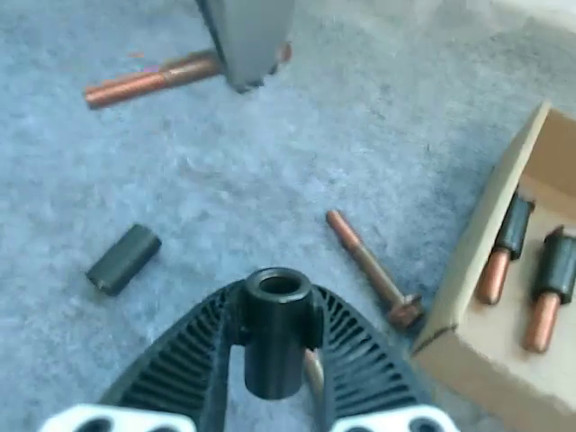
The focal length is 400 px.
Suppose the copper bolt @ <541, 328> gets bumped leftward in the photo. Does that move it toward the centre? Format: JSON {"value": "yes"}
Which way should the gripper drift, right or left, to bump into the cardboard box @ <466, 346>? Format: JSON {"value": "right"}
